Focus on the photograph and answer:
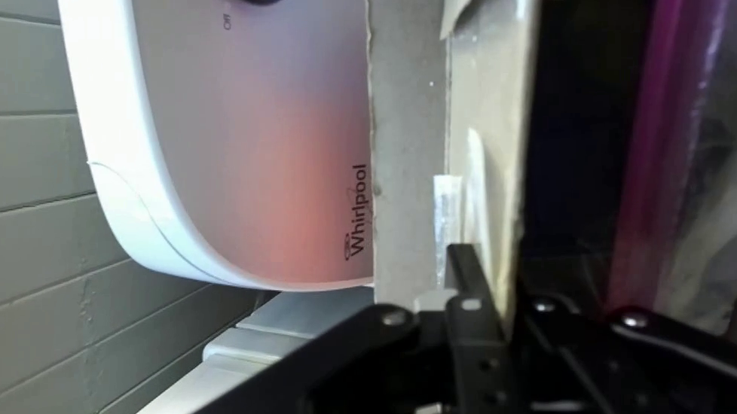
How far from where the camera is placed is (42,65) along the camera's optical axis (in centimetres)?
52.7

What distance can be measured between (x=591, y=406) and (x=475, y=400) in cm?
1.9

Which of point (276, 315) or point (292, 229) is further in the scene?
point (276, 315)

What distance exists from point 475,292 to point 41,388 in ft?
1.874

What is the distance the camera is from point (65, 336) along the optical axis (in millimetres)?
575

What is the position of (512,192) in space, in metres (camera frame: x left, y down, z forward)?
(-0.033, -0.003, 0.125)

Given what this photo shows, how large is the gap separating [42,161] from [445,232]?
49.0cm

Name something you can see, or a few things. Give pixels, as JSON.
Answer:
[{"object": "pinkish plastic bag", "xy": [654, 175]}]

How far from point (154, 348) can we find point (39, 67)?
14.16 inches

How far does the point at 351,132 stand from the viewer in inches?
13.89

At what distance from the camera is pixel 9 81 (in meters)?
0.500

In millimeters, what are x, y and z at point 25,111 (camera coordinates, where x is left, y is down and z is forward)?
(317, -88, 516)

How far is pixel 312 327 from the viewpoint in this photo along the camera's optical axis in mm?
509

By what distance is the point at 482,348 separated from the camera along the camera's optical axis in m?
0.102

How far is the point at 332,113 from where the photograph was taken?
0.340 m

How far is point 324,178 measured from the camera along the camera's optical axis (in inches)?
13.55

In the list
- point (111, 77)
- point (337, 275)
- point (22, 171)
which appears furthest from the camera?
point (22, 171)

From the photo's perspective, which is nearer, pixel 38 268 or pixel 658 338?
pixel 658 338
